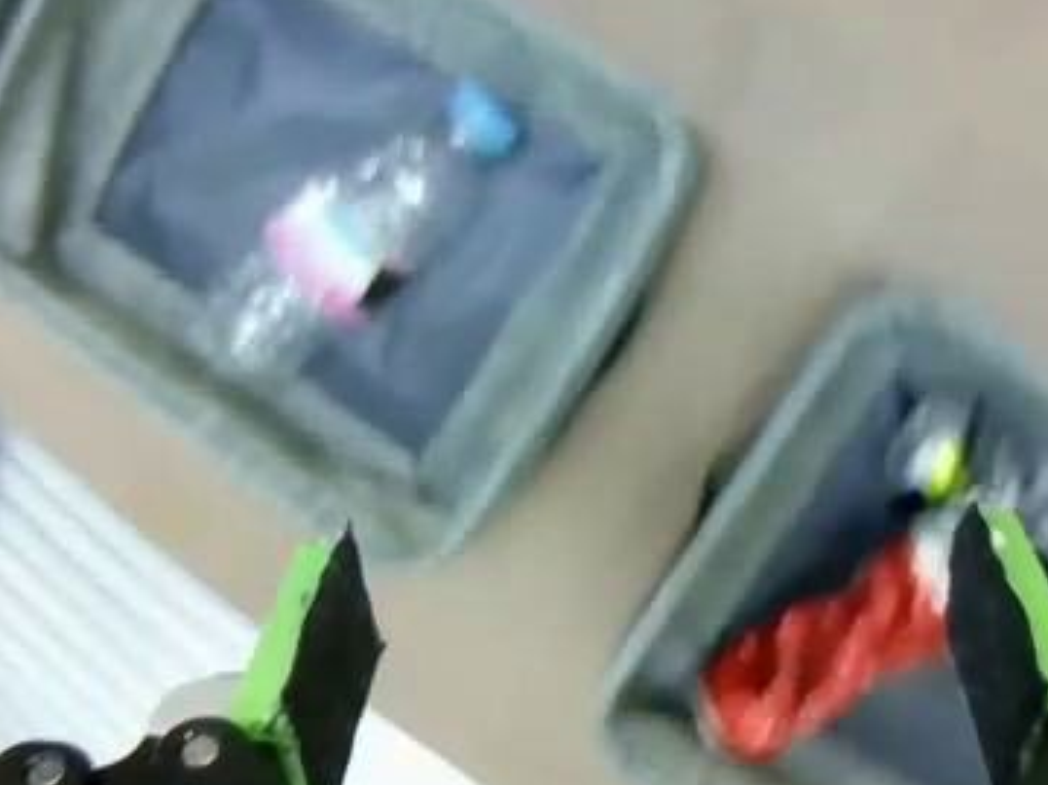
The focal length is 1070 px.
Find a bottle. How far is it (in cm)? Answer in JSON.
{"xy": [366, 220], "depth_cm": 43.9}
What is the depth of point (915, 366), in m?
0.43
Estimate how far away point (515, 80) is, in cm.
46.5
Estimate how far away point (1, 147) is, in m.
0.44
